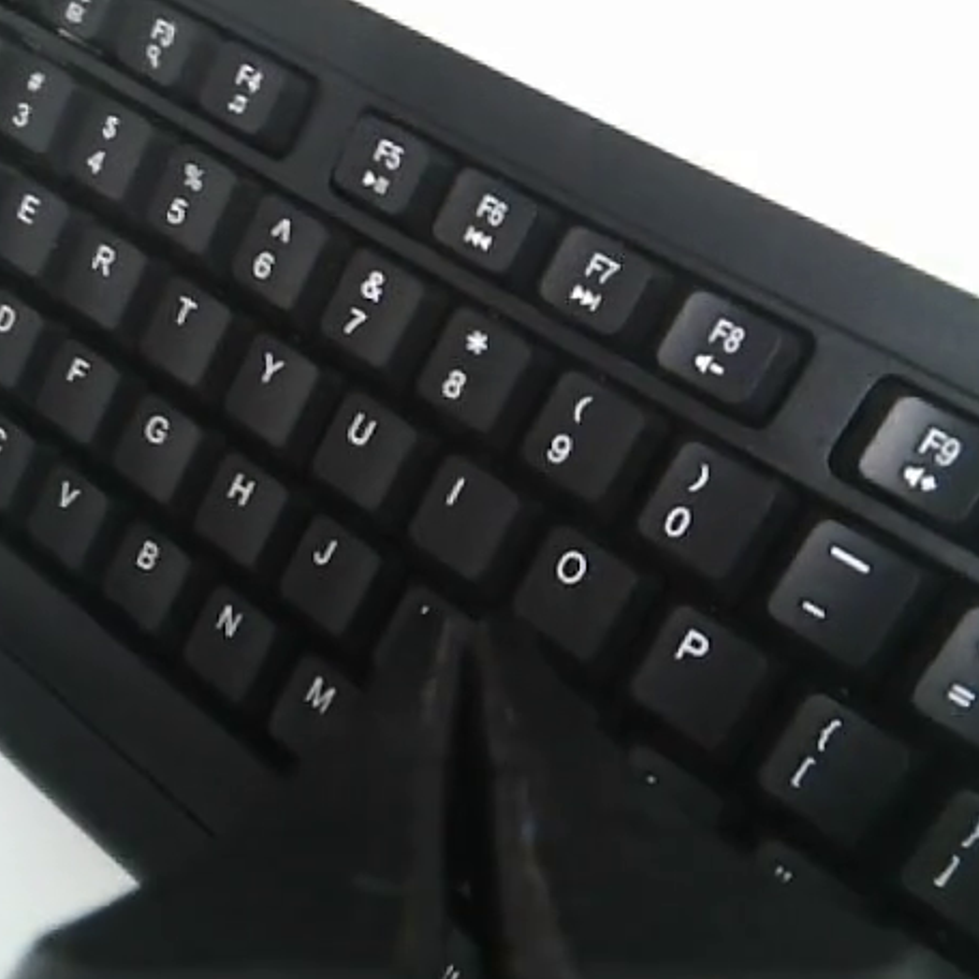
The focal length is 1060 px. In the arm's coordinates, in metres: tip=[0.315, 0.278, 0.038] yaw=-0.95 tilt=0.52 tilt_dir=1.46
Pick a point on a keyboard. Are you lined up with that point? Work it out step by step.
Keyboard: pixel (222, 348)
Spot straight below the gripper: (543, 690)
Error right in the picture ≈ -0.057 m
Error up in the picture ≈ 0.049 m
Picture right, in the arm's axes = (cos(yaw), sin(yaw)) = (cos(-0.95), sin(-0.95)) = (0.582, -0.813)
Picture up, in the arm's axes = (-sin(yaw), cos(yaw)) = (0.813, 0.582)
Move = error right · picture right + error up · picture up = -0.057 · (0.582, -0.813) + 0.049 · (0.813, 0.582) = (0.007, 0.075) m
Target = tip + move = (0.315, 0.278) + (0.007, 0.075) = (0.322, 0.353) m
Distance to move = √(0.007² + 0.075²) = 0.075 m
Lined up (within 0.02 m)? 0.075 ≥ 0.02, so no
